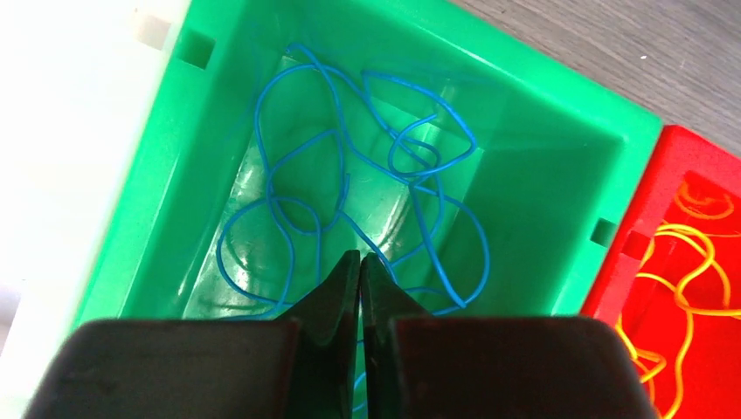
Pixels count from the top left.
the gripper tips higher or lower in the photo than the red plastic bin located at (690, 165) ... Lower
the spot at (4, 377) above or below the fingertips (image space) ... Below
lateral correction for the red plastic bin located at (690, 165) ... Right: 9 centimeters
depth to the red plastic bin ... 10 centimeters
